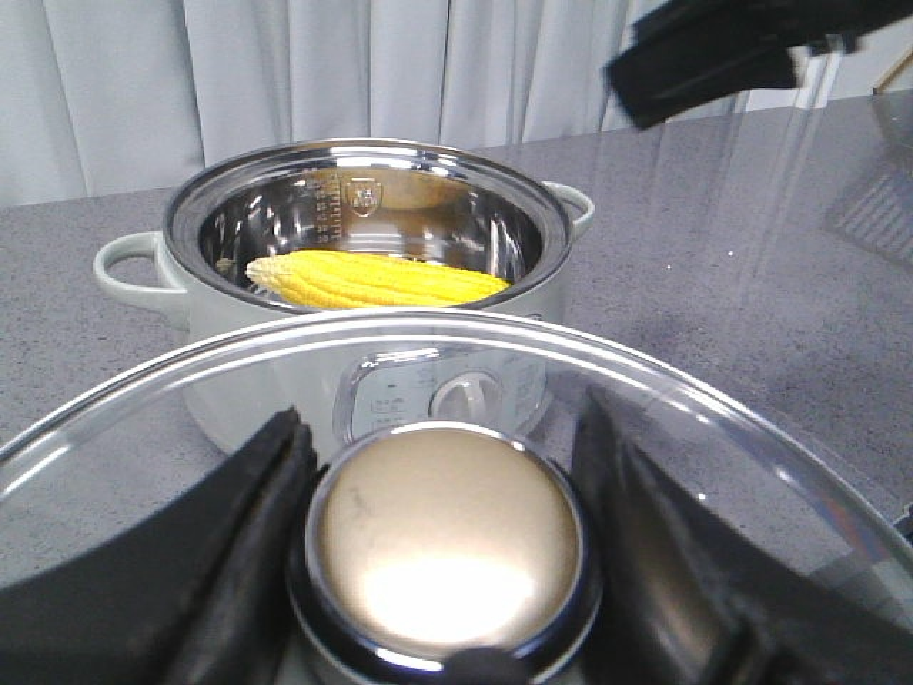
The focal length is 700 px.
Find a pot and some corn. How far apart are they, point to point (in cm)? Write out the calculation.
Pot: pixel (214, 317), depth ≈ 34.3 cm
Corn: pixel (378, 278), depth ≈ 43.1 cm
Gap in the image plane ≈ 7.4 cm
Depth gap = 43.1 - 34.3 = 8.8 cm
Total distance = √(gap in the image plane² + depth gap²) = √(7.4² + 8.8²) = 11.5 cm
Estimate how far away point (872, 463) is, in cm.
45.7
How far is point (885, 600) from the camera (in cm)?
14.2
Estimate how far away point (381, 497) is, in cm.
9.7
